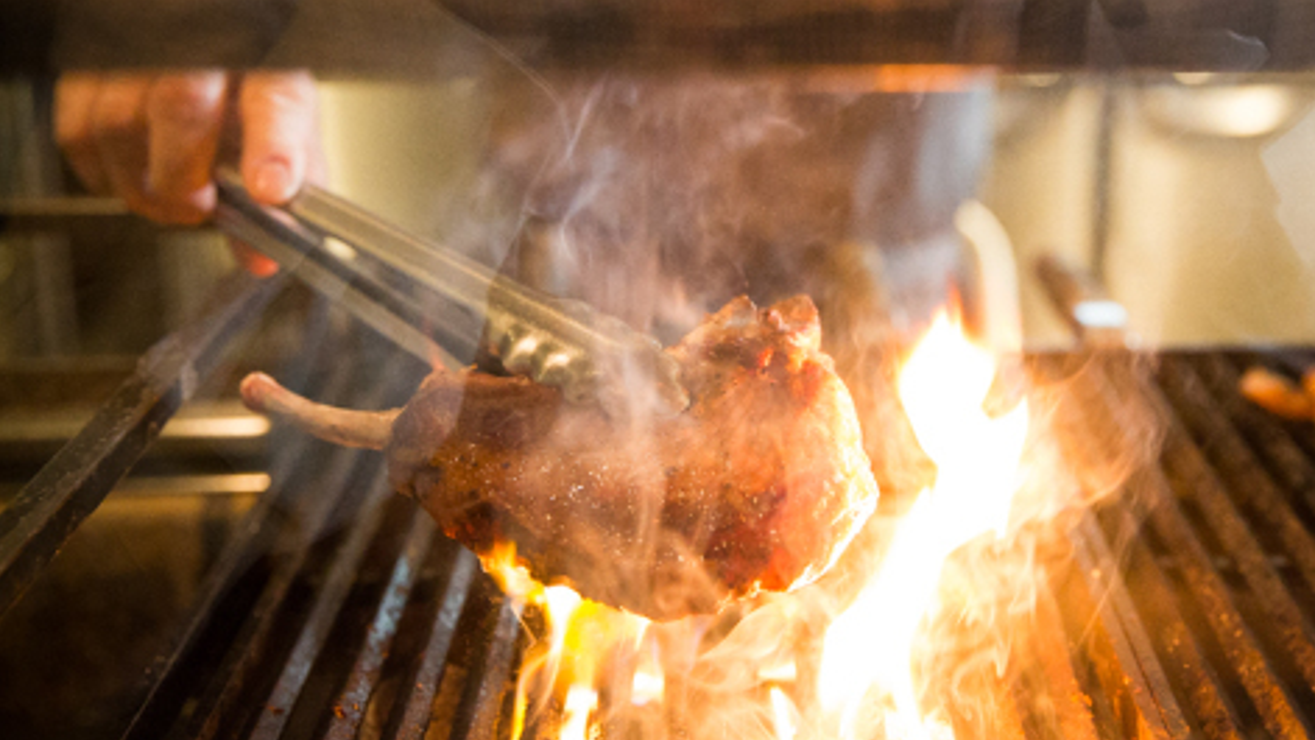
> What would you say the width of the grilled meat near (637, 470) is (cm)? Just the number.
10.4
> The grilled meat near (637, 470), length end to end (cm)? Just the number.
23.0
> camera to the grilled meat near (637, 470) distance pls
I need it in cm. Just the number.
45.2
